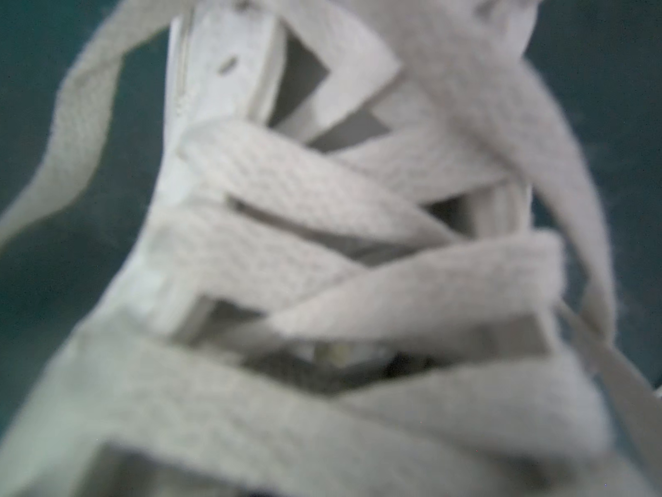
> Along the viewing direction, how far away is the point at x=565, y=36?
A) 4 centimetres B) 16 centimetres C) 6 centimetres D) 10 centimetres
D) 10 centimetres
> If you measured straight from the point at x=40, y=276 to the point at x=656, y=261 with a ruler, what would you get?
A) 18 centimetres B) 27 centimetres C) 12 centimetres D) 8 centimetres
B) 27 centimetres
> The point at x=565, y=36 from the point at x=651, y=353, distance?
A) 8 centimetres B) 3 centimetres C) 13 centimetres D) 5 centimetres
C) 13 centimetres
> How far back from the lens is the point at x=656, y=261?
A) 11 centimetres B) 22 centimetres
A) 11 centimetres
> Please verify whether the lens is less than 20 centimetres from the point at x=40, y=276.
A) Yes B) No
A) Yes
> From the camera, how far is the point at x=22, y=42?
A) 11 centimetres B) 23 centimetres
A) 11 centimetres
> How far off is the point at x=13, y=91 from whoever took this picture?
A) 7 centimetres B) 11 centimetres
B) 11 centimetres
